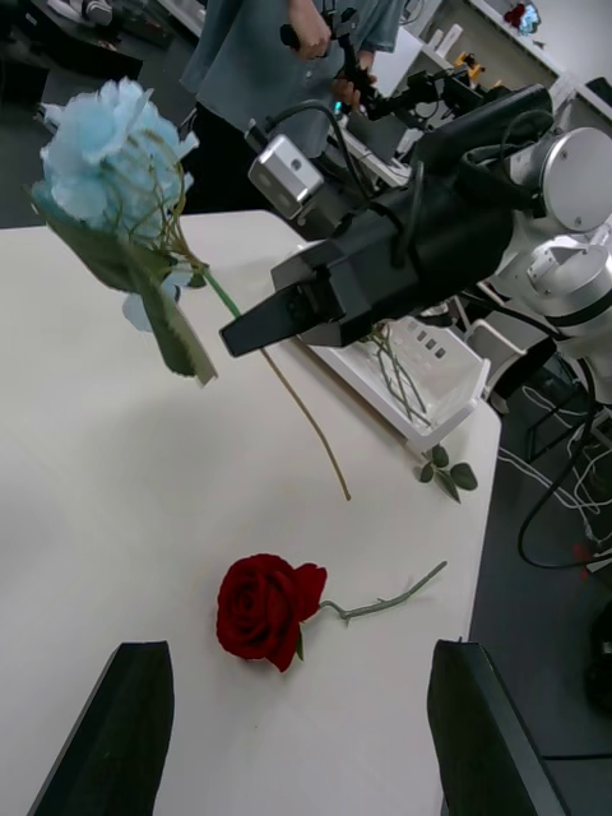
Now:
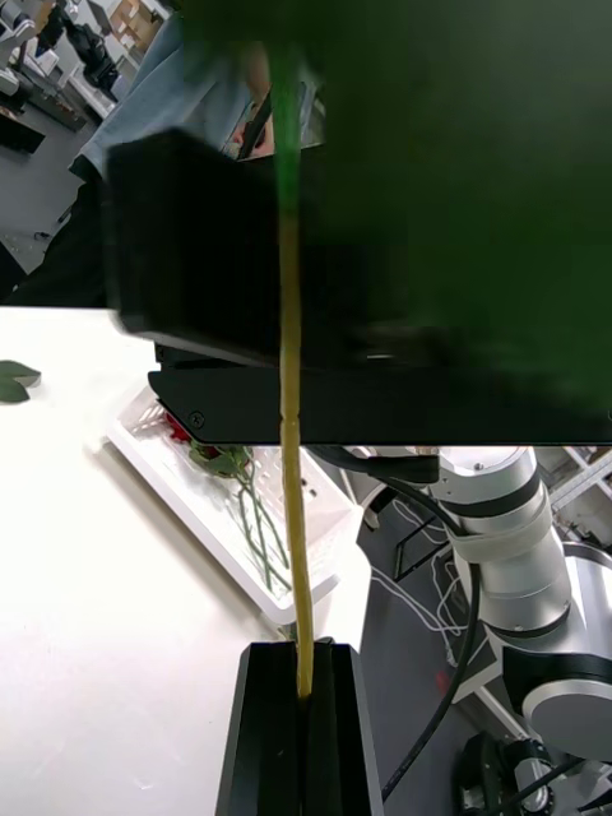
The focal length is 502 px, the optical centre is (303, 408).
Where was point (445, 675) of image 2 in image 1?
[584, 547]
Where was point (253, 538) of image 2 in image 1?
[393, 388]
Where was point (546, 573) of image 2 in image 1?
out of view
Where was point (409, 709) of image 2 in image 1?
[546, 573]
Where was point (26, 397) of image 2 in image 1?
[204, 283]
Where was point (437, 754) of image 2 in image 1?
[575, 612]
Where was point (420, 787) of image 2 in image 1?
[557, 636]
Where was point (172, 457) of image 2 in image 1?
hidden
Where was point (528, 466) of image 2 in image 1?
out of view
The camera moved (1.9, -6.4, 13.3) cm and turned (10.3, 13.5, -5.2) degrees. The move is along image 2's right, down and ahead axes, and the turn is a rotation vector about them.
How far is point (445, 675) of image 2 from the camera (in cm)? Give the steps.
Same point in image 1: (584, 547)
Lens distortion: small
Without the rotation = (584, 547) rotated by (-10.3, -13.5, 5.2) degrees = (441, 651)
Shift in y = 651 - 675 = -24 px
Pixels from centre = 651 - 408 = 243 px
Depth = (focal length × move down - pixels from centre × move ahead) / shift = (502 × (-6.4) - 243 × 13.3) / (-24) = (-3212.8 - 3231.9) / (-24) = -6444.7 / (-24) = 268.5 cm
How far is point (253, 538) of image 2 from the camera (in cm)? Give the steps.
Same point in image 1: (393, 388)
Lens distortion: small
Without the rotation = (393, 388) rotated by (-10.3, -13.5, 5.2) degrees = (271, 482)
Shift in y = 482 - 538 = -56 px
Pixels from centre = 482 - 408 = 74 px
Depth = (focal length × move down - pixels from centre × move ahead) / shift = (502 × (-6.4) - 74 × 13.3) / (-56) = (-3212.8 - 984.2) / (-56) = -4197 / (-56) = 74.9 cm
